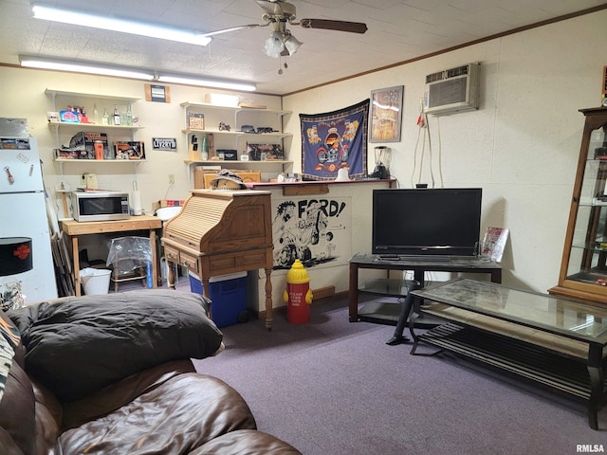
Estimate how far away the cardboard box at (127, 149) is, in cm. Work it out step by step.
Endpoints: (114, 151), (145, 150)
Actual size ≈ 38.4 cm
Size in pixels = √((145 − 114)² + (151 − 150)²) = 31 px
Focal length ≈ 380 px
Distance from the camera = focal length × actual size / size in pixels = 380 × 38.4 / 31 = 470.7 cm
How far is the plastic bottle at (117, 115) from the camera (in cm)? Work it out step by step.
Endpoints: (115, 106), (117, 125)
Actual size ≈ 23.0 cm
Size in pixels = √((117 − 115)² + (125 − 106)²) = 19 px
Distance from the camera = focal length × actual size / size in pixels = 380 × 23.0 / 19 = 460.0 cm
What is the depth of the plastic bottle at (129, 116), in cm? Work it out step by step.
Endpoints: (128, 105), (129, 125)
Actual size ≈ 24.9 cm
Size in pixels = √((129 − 128)² + (125 − 105)²) = 20 px
Distance from the camera = focal length × actual size / size in pixels = 380 × 24.9 / 20 = 473.1 cm
